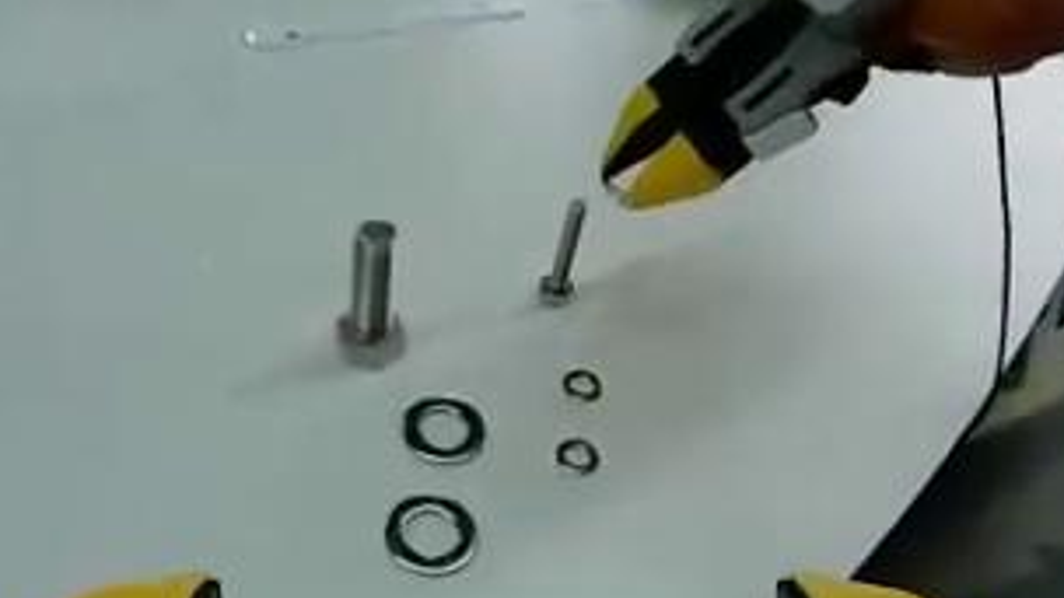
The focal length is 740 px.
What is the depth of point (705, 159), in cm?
31.6
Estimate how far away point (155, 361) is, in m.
0.322
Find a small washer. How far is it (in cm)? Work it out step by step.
Pixel: (421, 508)
Edge pixels: (386, 536), (477, 536)
Span in pixels = 477 − 386 = 91 px
Actual span ≈ 3.6 cm
Distance = focal length × actual span ÷ span in pixels = 740 × 3.6 ÷ 91 = 29.3 cm
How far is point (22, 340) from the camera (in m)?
0.315
